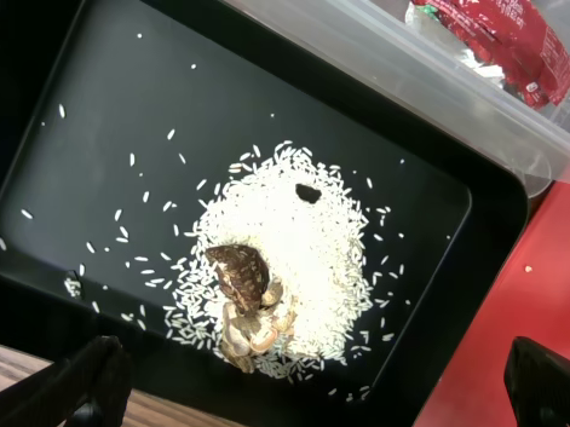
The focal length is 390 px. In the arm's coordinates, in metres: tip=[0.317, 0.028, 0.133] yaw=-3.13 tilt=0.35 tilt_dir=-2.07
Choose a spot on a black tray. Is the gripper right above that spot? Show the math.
Black tray: at (21, 159)
Going straight down, the gripper lands at: (277, 241)
Error right in the picture ≈ -0.131 m
Error up in the picture ≈ 0.047 m
Picture right, in the arm's axes = (cos(yaw), sin(yaw)) = (cos(-3.13), sin(-3.13)) = (-1.000, -0.012)
Picture up, in the arm's axes = (-sin(yaw), cos(yaw)) = (0.012, -1.000)
Move = error right × picture right + error up × picture up = -0.131 × (-1.000, -0.012) + 0.047 × (0.012, -1.000) = (0.132, -0.045) m
Target = tip + move = (0.317, 0.028) + (0.132, -0.045) = (0.449, -0.017) m
Length of the move = √(0.132² + (-0.045)²) = 0.139 m
Lined up (within 0.02 m)? 0.139 ≥ 0.02, so no
